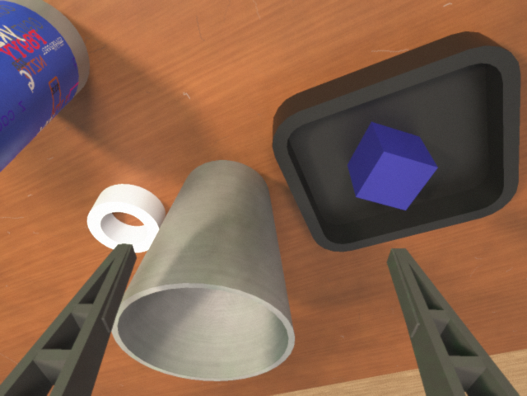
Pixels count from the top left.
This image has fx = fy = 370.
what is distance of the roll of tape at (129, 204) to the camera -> About 241 millimetres.
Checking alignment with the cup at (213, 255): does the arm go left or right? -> Left.
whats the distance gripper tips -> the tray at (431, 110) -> About 140 millimetres.
